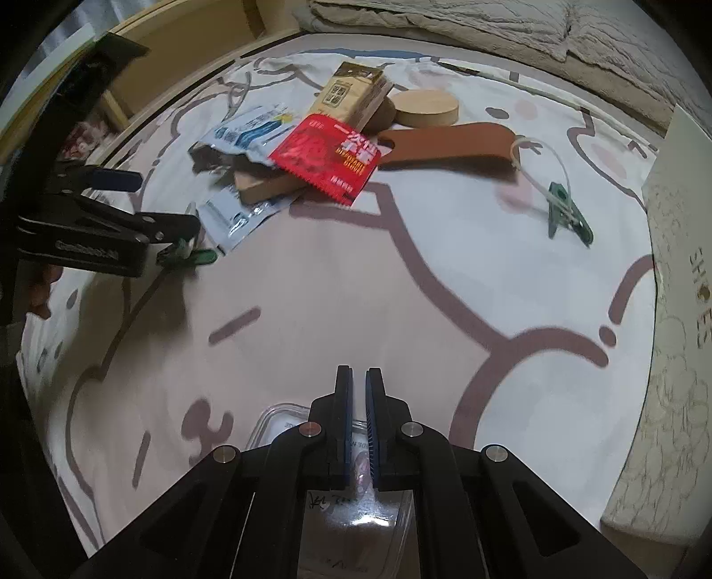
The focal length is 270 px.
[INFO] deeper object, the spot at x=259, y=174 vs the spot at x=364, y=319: spot at x=259, y=174
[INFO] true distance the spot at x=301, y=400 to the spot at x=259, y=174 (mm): 143
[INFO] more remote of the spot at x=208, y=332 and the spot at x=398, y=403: spot at x=208, y=332
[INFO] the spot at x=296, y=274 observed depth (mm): 141
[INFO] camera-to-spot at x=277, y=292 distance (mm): 138
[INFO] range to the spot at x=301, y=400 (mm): 113
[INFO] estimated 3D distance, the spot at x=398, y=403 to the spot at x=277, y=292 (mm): 83
